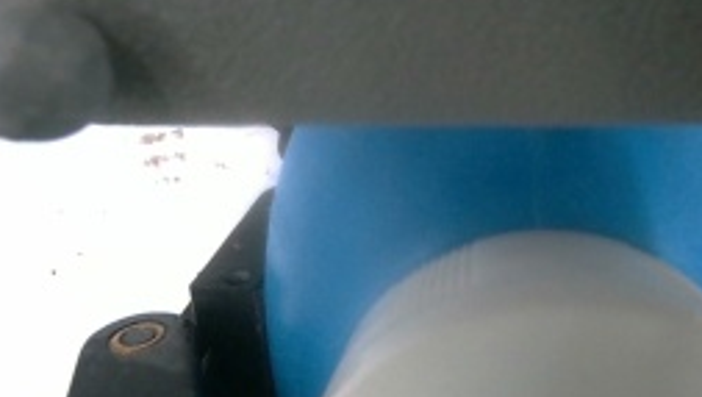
- From where the camera sits, does point (40, 234) lie nearer than the blue shoulder located at (509, 212)?
- No
- distance from camera to point (51, 229)? Tell me briefly.
- By my estimate, point (51, 229) is 32.5 cm from the camera.
- the depth at point (104, 367)? Tell me briefly.
- From the lens, point (104, 367) is about 8.1 cm away.
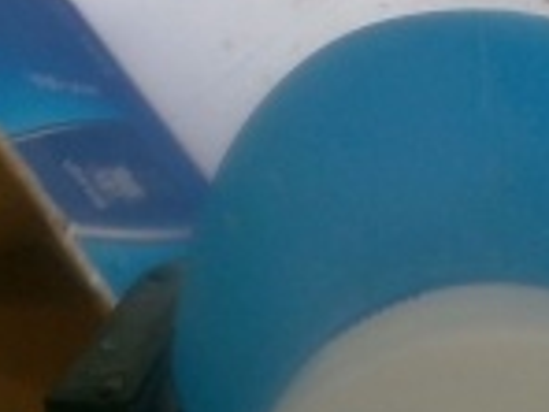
- distance from camera to point (57, 50)? Tell me briefly.
- By my estimate, point (57, 50) is 37.5 cm from the camera.
- the depth at point (38, 347)? Tell me briefly.
- From the lens, point (38, 347) is about 38.2 cm away.
